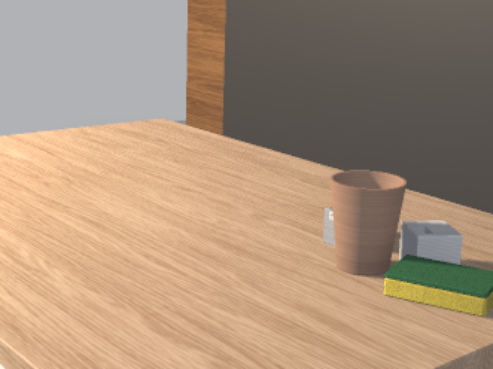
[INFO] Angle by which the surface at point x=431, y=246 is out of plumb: 0 deg
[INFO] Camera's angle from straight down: 75 deg
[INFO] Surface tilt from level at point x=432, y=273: 0 deg
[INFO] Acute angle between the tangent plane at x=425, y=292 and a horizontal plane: 89 deg
